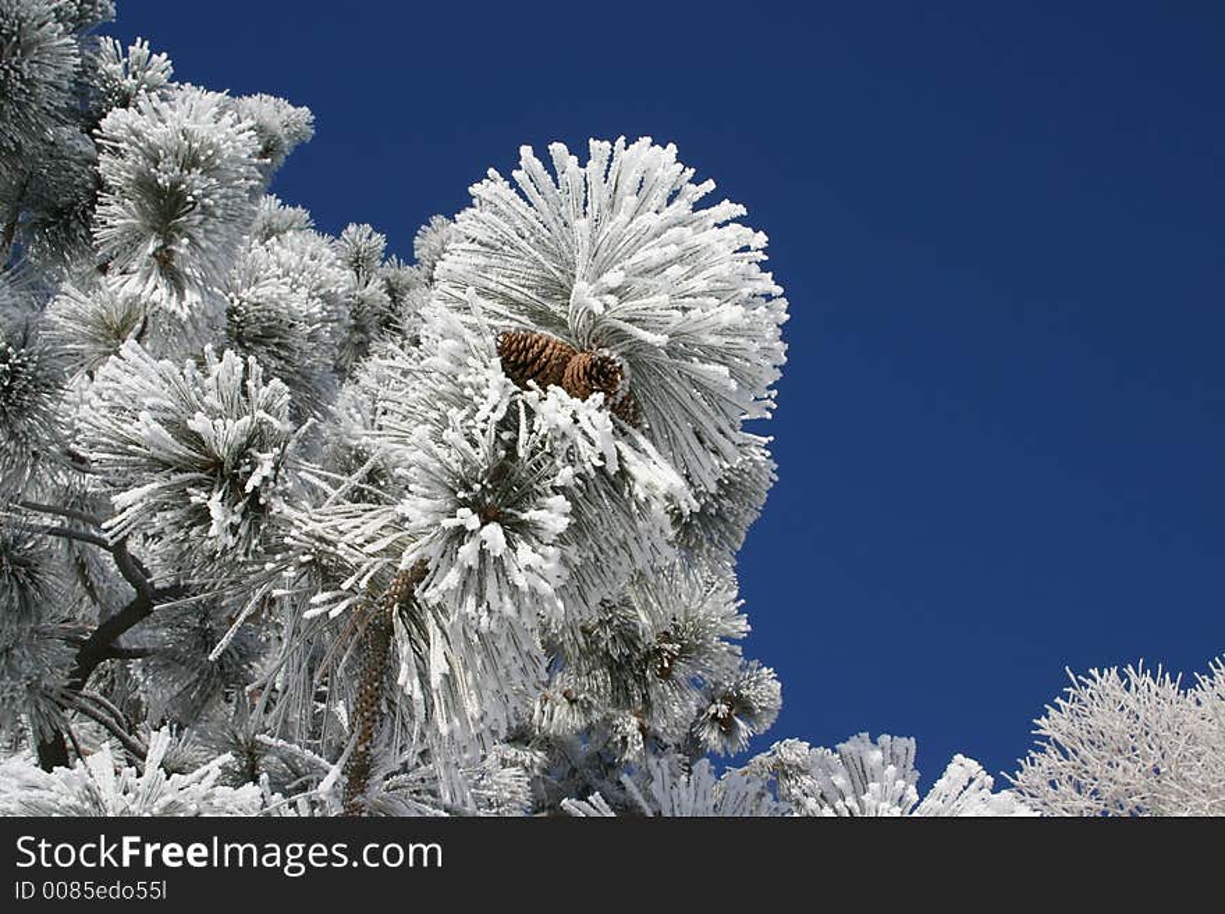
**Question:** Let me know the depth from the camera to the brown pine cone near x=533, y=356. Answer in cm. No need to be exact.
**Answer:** 113 centimetres

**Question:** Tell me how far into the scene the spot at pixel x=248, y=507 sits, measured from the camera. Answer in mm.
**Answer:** 1197 millimetres

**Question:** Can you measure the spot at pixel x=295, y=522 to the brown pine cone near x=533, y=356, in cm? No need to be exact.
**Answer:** 28 centimetres

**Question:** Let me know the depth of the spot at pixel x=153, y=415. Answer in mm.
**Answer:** 1160 millimetres

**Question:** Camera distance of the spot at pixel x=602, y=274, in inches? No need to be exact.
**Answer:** 45 inches

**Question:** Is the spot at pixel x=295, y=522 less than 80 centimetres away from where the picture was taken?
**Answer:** no

